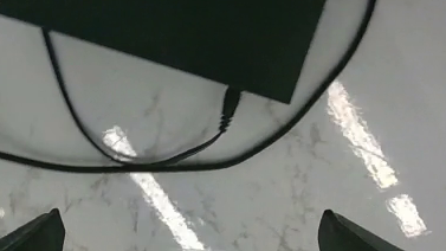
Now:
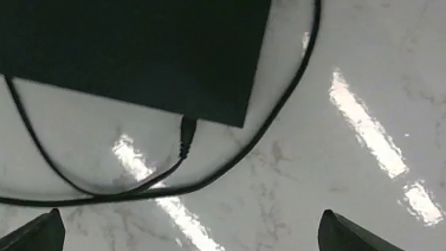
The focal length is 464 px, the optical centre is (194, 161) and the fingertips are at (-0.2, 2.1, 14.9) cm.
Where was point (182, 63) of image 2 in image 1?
[235, 32]
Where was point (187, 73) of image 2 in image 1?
[239, 43]
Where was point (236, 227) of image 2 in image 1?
[264, 208]
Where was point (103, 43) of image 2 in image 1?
[156, 3]
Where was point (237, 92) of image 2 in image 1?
[287, 67]
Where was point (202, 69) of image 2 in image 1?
[256, 39]
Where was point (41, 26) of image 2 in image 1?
out of view
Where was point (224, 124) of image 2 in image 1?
[269, 99]
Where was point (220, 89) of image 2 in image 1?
[270, 62]
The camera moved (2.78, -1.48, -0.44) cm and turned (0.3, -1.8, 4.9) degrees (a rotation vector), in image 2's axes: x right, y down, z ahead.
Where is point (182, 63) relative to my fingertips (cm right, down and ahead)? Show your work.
Same point in image 1: (235, 32)
Lens distortion: small
Corrected for the turn = (235, 32) rotated by (-0.3, 1.8, -4.9) degrees = (239, 31)
Parallax in x = 239 - 182 = 57 px
Pixels from centre = 239 - 194 = 45 px
Depth = (focal length * move right - pixels from centre * move ahead) / parallax = (464 * 2.78 - 45 * (-0.44)) / 57 = (1289.92 - (-19.8)) / 57 = 1309.72 / 57 = 23.0 cm
Right of the camera = (x - centre x) * depth / focal length = (182 - 194) * 23.0 / 464 = -0.6 cm
Down from the camera = (y - centre y) * depth / focal length = (63 - 161) * 23.0 / 464 = -4.9 cm
Offset = (right, down, depth) - fingertips = (-0.6, -4.9, 23.0) - (-0.2, 2.1, 14.9) = (-0.4, -7.0, 8.1) cm
Between the fingers? no
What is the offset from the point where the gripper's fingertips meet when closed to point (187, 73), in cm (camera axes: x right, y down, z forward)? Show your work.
Same point in image 1: (239, 43)
Lens distortion: small
Corrected for the turn = (239, 43) rotated by (-0.3, 1.8, -4.9) degrees = (243, 41)
Parallax in x = 243 - 187 = 56 px
Pixels from centre = 243 - 194 = 49 px
Depth = (focal length * move right - pixels from centre * move ahead) / parallax = (464 * 2.78 - 49 * (-0.44)) / 56 = (1289.92 - (-21.56)) / 56 = 1311.48 / 56 = 23.4 cm
Right of the camera = (x - centre x) * depth / focal length = (187 - 194) * 23.4 / 464 = -0.4 cm
Down from the camera = (y - centre y) * depth / focal length = (73 - 161) * 23.4 / 464 = -4.4 cm
Offset = (right, down, depth) - fingertips = (-0.4, -4.4, 23.4) - (-0.2, 2.1, 14.9) = (-0.2, -6.5, 8.5) cm
Between the fingers? no
